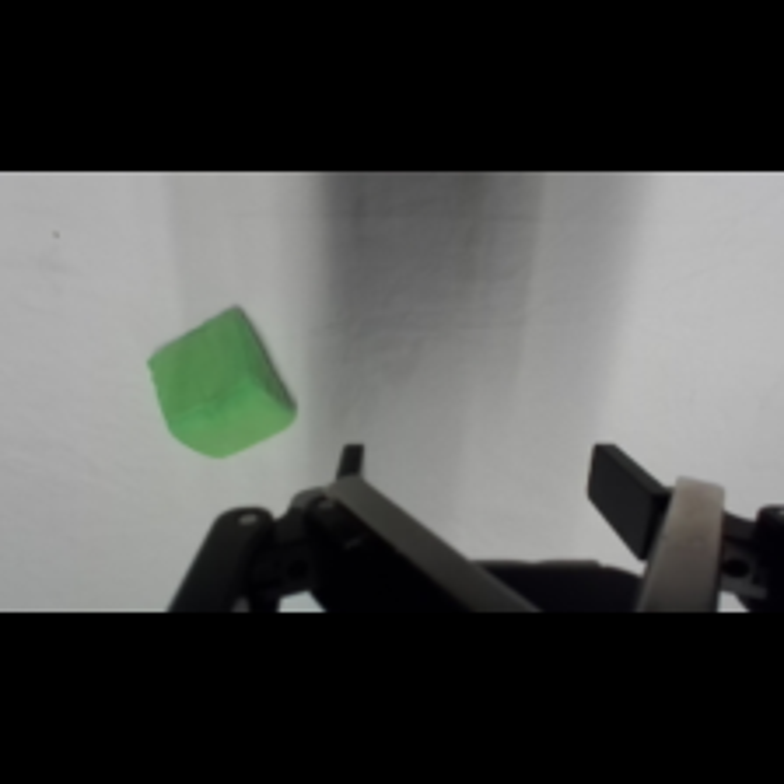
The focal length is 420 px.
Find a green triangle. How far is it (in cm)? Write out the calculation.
Pixel: (218, 383)
Edges: (188, 335), (248, 445)
Span in the image = √((248 - 188)² + (445 - 335)²) = 125 px
Real span ≈ 9.3 cm
Distance = focal length × real span / span in the image = 420 × 9.3 / 125 = 31.2 cm
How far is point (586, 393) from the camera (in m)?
0.37
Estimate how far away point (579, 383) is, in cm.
36.6
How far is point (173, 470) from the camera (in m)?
0.36
